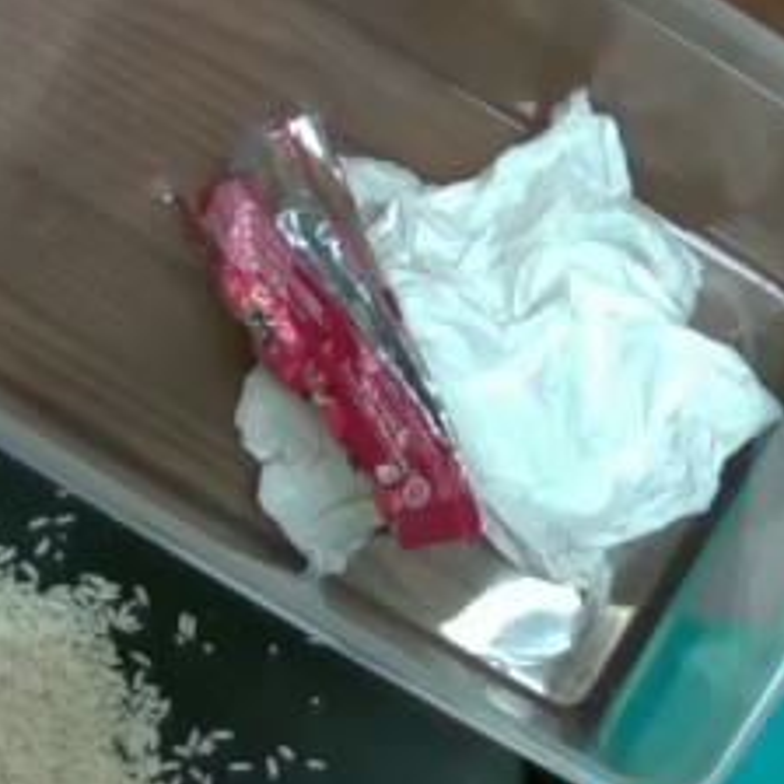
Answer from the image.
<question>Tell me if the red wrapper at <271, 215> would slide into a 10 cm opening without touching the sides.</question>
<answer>yes</answer>
